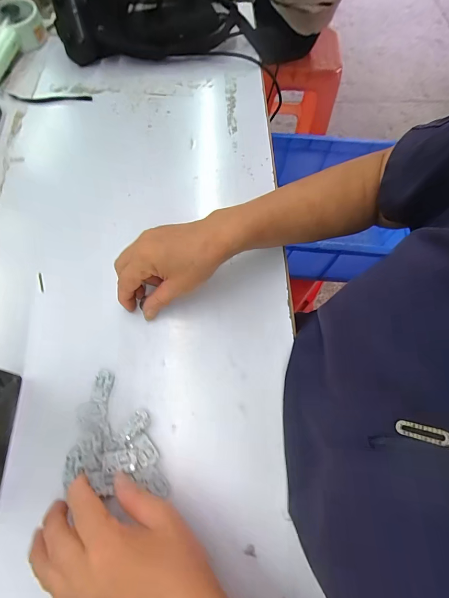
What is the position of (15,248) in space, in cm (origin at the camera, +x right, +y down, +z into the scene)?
(-27.0, -6.4, 38.2)

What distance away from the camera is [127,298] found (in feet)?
1.028

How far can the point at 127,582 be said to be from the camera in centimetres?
17.9

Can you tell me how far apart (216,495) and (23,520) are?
17.6 cm

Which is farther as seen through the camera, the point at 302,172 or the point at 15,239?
the point at 302,172

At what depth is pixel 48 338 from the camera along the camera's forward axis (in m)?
0.320

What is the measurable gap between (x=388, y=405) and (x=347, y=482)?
5.5 centimetres

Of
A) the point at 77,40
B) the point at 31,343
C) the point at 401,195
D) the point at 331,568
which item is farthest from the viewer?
the point at 77,40

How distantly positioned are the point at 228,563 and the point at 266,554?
0.033 metres

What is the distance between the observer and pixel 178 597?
0.182 metres

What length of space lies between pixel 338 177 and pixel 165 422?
1.023ft

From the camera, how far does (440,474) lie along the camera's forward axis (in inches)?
6.25

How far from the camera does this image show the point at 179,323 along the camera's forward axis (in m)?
0.334

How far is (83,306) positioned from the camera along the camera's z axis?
0.343 m

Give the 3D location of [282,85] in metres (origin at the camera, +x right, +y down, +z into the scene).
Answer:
(0.187, -0.701, 1.043)

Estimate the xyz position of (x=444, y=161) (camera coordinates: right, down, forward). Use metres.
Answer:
(0.165, -0.103, 0.245)

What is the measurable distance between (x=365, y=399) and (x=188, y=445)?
16.4 cm

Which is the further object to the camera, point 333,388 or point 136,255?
point 136,255

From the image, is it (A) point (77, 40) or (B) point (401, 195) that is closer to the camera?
(B) point (401, 195)

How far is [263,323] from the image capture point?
34.5 cm

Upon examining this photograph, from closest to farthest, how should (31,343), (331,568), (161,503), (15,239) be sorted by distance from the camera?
(331,568) → (161,503) → (31,343) → (15,239)

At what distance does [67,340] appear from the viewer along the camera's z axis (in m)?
0.323

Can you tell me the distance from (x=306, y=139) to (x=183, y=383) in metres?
0.635
